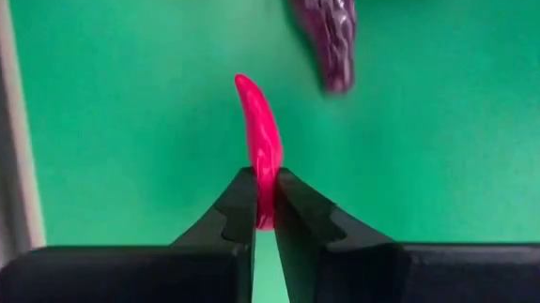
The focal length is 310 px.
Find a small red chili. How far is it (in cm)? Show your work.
Location: (259, 139)
Opposite edges: (253, 82), (275, 227)
Size in pixels = √((275 - 253)² + (227 - 82)²) = 147 px
True size ≈ 5.0 cm
Distance from the camera = focal length × true size / size in pixels = 310 × 5.0 / 147 = 10.5 cm
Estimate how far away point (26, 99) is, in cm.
13.9
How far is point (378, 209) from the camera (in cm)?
12.9
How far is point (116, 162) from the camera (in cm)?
13.8
